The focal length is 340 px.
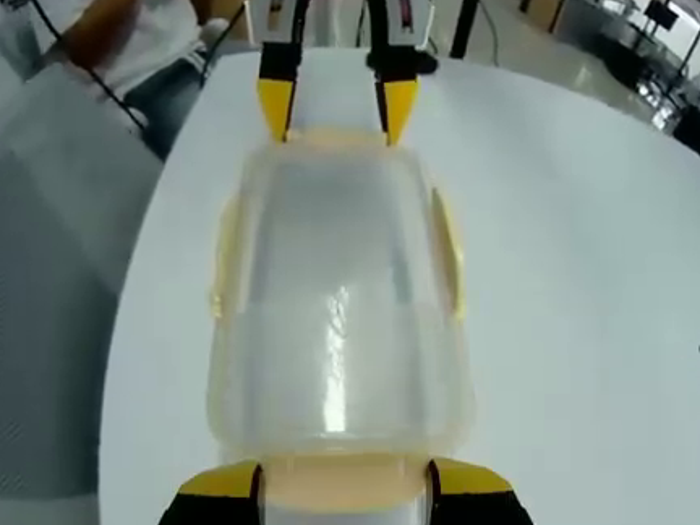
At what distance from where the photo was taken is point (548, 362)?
223 mm

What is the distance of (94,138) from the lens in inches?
9.19

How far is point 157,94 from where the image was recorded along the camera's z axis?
57.0cm

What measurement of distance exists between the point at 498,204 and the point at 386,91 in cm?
17.0

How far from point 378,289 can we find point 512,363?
118mm

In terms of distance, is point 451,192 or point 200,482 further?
point 451,192

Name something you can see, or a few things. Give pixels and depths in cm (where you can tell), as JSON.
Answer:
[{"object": "seated person", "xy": [125, 0]}, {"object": "container", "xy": [337, 307], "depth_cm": 19.2}]

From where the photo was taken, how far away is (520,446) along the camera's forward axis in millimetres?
189

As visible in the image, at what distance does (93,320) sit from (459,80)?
531 millimetres

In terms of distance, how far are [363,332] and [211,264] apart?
136 mm

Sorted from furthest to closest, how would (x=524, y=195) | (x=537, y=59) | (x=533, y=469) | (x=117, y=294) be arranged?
(x=537, y=59), (x=524, y=195), (x=117, y=294), (x=533, y=469)

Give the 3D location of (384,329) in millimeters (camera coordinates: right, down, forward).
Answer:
(19, 37, 186)

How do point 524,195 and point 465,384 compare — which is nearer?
point 465,384

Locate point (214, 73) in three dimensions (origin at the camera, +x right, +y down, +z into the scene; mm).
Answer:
(-189, -277, 413)

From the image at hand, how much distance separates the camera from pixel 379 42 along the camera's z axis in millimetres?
172

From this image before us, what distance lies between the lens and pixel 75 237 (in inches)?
8.59

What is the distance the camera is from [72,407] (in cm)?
18.4

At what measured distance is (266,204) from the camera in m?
0.231
